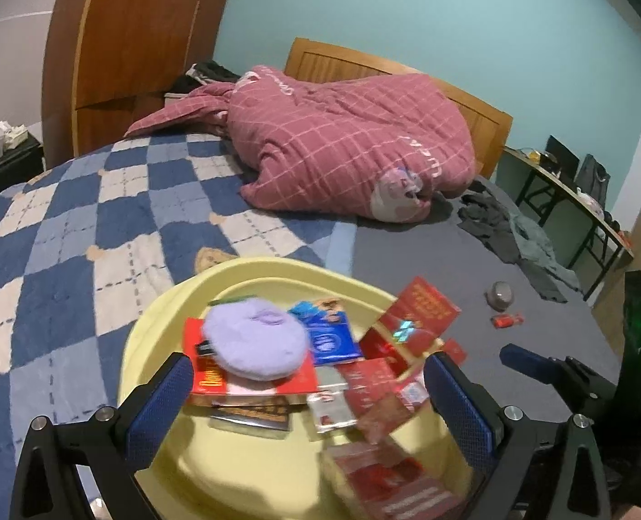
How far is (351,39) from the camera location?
1.454 m

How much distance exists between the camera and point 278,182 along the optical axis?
0.481m

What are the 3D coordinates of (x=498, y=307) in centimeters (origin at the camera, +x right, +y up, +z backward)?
(33.4, -8.7, -45.5)

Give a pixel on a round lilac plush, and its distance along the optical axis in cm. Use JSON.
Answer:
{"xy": [255, 340], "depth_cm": 19.5}

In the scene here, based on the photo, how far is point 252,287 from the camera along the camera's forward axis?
31.1 centimetres

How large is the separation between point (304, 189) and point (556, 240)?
219.0 cm

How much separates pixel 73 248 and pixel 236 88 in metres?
0.636

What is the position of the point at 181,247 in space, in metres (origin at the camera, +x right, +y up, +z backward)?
(-0.195, 0.019, -0.370)

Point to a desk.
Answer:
(565,189)

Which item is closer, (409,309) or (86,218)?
(409,309)

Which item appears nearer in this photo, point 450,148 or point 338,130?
point 338,130

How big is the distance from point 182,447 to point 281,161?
0.446m

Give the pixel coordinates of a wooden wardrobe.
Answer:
(124, 36)

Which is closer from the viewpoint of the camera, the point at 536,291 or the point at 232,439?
the point at 232,439

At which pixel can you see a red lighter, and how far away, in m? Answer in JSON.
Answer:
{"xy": [508, 321], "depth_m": 0.429}

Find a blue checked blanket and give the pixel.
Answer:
[56, 245]

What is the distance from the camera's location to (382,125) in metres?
0.608

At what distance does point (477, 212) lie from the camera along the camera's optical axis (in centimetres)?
78.3

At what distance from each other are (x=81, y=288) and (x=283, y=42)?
6.699 feet

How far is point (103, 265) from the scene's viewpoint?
294 mm

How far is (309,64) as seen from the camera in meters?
1.561

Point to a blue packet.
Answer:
[328,336]

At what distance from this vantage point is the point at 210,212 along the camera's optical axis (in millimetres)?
455
